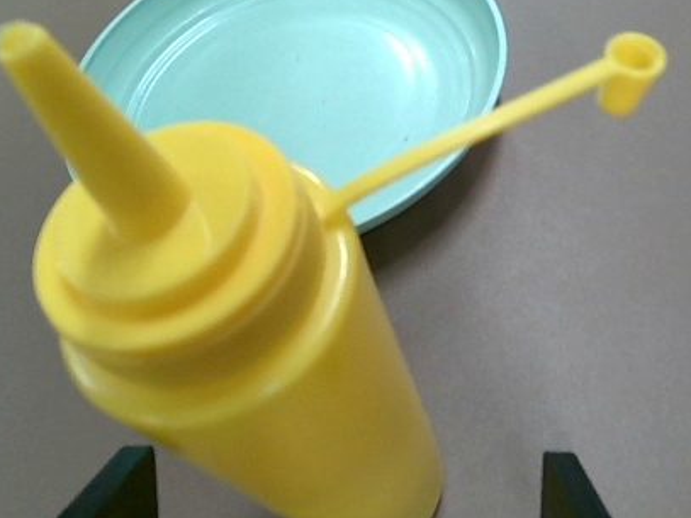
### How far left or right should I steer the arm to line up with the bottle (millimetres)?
left: 12 millimetres

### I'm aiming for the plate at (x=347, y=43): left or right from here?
left

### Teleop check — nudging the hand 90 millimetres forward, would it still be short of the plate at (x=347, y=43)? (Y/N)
Y

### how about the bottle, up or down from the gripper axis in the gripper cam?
up

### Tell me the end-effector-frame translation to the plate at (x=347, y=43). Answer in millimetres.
left: 13 millimetres, up: 130 millimetres, forward: 174 millimetres

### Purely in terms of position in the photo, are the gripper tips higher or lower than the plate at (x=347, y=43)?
lower

